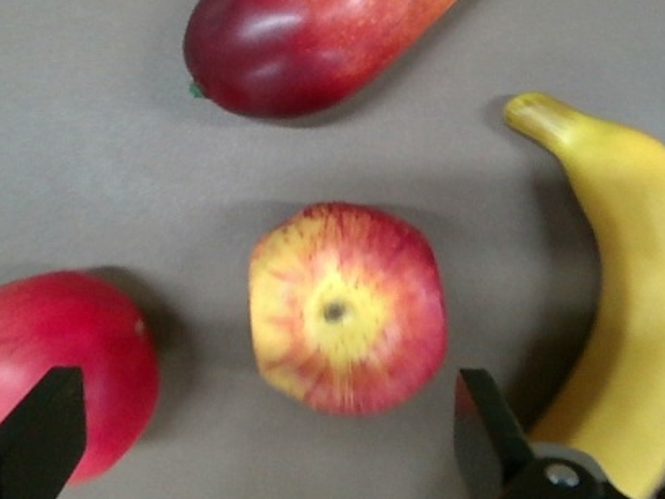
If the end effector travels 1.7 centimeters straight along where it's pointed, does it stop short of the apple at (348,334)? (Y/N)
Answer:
Y
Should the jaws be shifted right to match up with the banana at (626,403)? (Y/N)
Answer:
Y
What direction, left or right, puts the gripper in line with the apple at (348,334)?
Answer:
right
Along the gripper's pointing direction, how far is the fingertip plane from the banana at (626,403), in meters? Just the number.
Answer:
0.047
